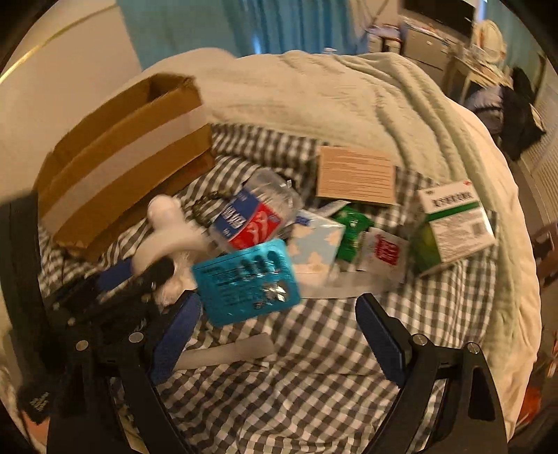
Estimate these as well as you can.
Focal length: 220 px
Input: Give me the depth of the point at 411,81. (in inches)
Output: 13.8 inches
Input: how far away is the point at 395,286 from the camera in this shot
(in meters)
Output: 0.213 meters
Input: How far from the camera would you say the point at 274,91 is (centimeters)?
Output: 41.4 centimeters
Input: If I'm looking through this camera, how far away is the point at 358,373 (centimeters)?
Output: 16.9 centimeters
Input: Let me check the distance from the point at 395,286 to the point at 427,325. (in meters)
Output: 0.062 meters
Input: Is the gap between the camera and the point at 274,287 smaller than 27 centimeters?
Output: yes
